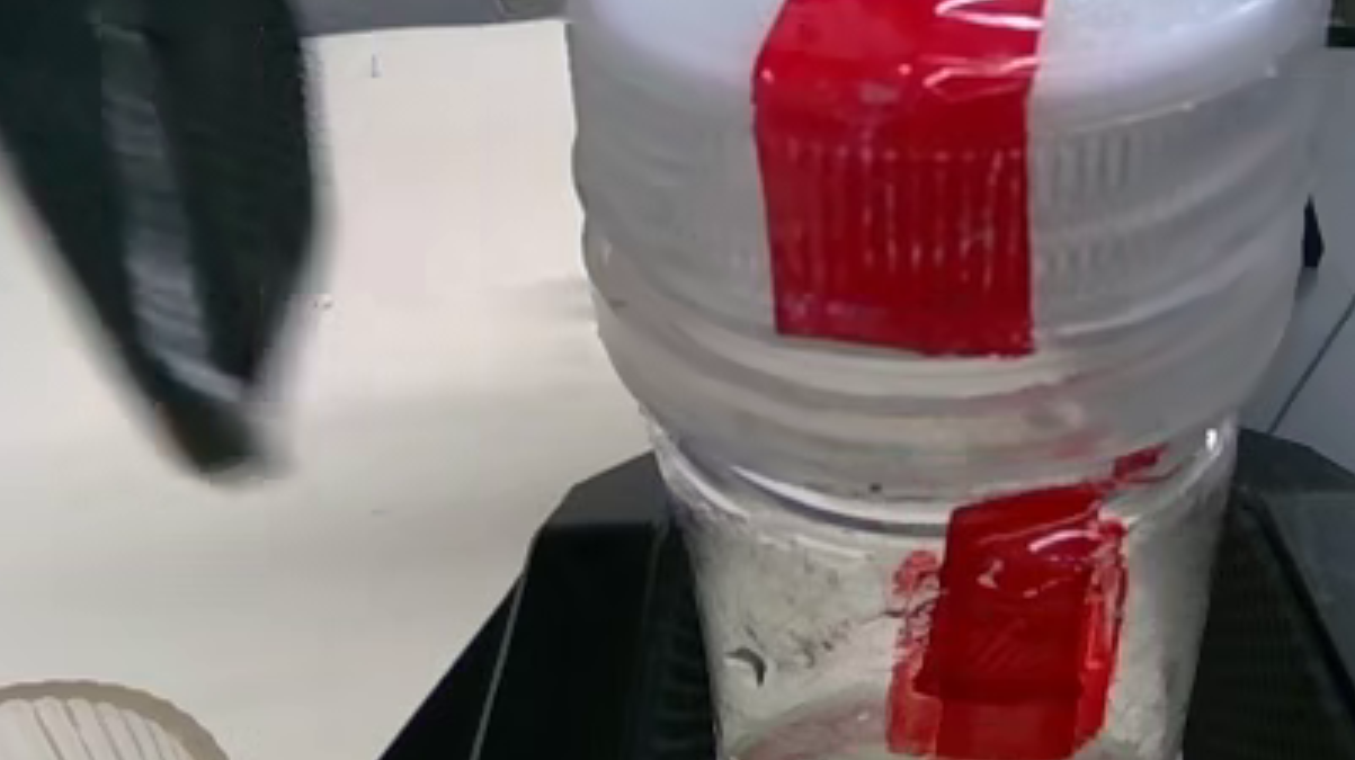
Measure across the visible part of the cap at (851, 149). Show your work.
Real span ≈ 3.4 cm
Edges: (575, 162), (1307, 129)
Span in the image = √((1307 - 575)² + (162 - 129)²) = 733 px
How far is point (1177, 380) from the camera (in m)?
0.061
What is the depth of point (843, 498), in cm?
6.5
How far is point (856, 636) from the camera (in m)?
0.071
